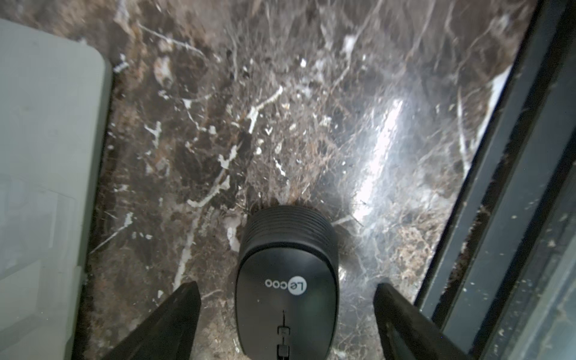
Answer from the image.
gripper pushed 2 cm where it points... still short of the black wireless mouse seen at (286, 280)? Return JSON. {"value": false}
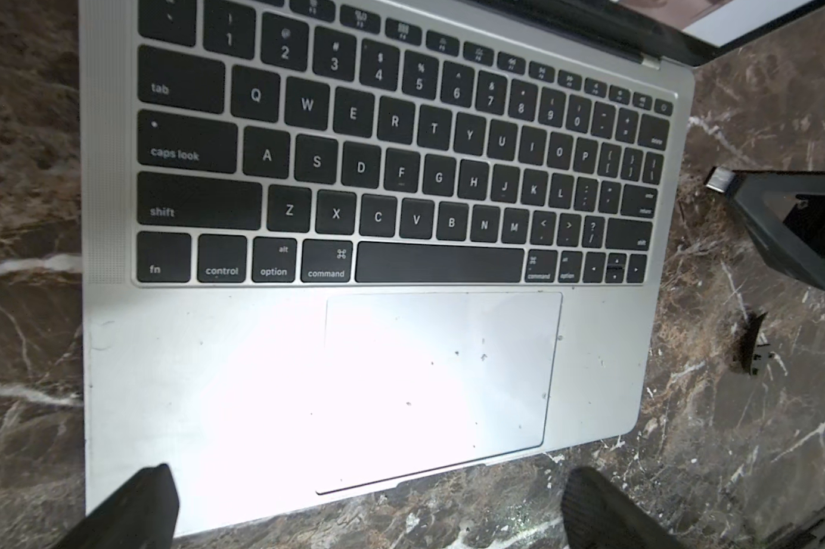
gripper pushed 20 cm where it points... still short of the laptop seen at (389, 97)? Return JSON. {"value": false}
